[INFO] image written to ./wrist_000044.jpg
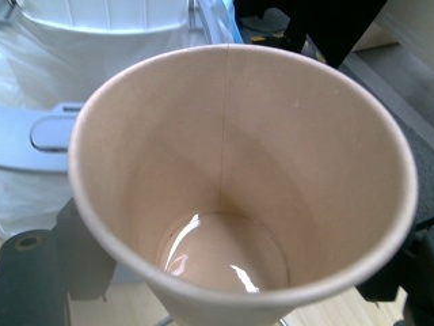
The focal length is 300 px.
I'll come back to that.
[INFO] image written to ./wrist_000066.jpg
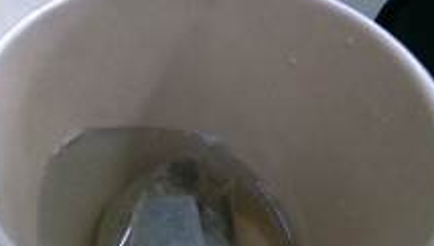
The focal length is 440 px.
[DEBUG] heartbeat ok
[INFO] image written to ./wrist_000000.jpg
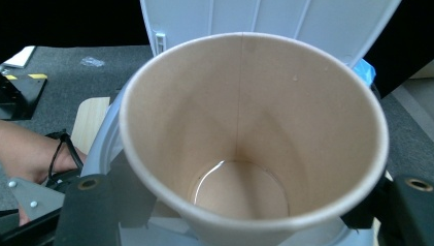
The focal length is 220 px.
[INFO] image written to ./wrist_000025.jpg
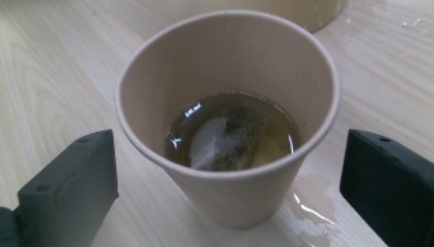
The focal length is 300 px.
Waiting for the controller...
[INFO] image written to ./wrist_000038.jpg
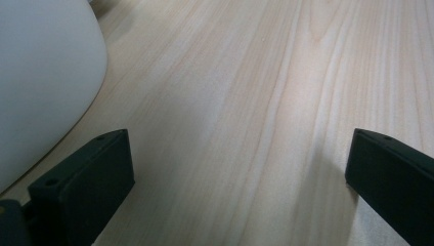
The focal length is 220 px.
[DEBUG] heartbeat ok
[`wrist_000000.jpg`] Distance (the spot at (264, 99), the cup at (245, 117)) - 2 centimeters
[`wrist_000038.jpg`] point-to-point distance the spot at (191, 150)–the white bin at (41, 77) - 6 centimeters
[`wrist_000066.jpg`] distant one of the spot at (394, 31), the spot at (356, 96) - The spot at (394, 31)
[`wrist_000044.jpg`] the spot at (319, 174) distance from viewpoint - 10 centimeters
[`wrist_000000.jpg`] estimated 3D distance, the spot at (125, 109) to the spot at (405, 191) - 8 centimeters
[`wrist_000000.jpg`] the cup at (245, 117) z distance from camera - 14 centimeters
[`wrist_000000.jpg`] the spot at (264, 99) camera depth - 12 centimeters
